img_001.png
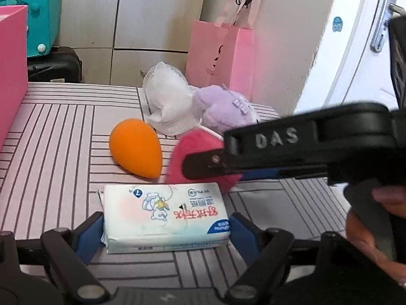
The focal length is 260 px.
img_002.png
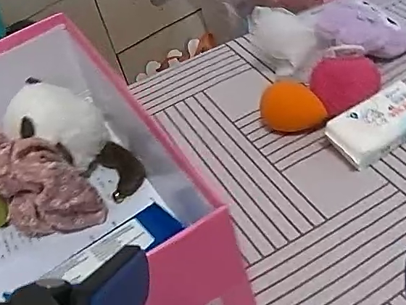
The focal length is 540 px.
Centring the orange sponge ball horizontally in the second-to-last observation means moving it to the right.
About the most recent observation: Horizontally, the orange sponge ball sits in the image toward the right.
